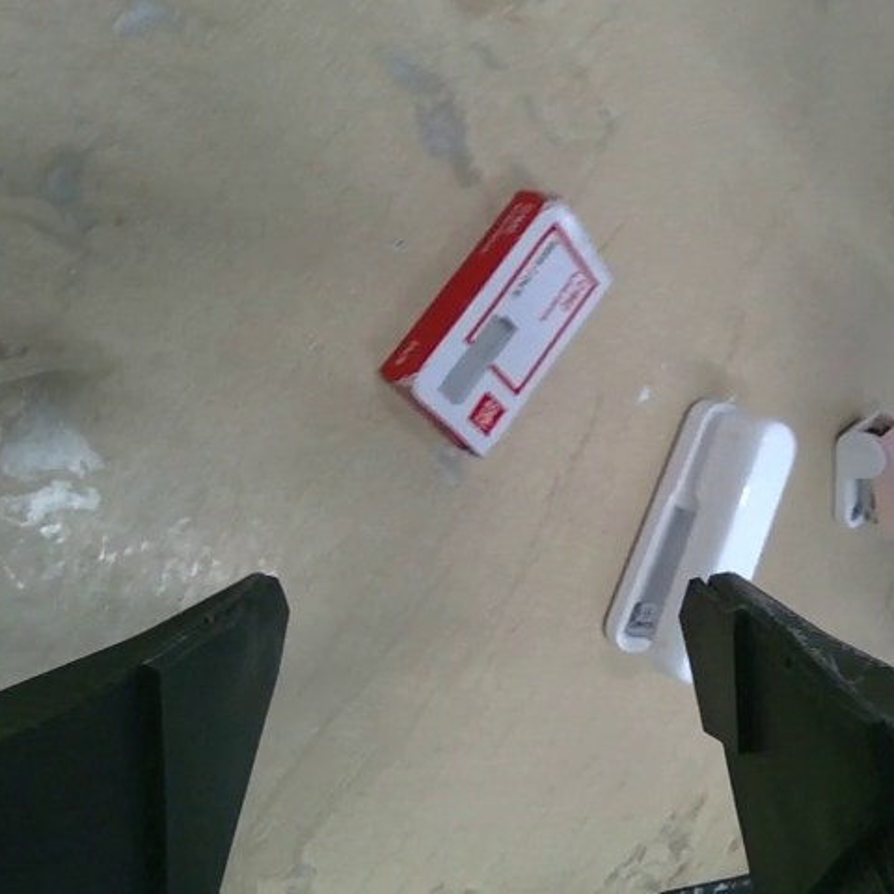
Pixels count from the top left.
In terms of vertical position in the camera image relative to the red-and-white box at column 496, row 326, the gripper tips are further down.
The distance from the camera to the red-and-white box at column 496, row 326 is 22 cm.
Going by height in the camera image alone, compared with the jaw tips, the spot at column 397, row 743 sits lower.
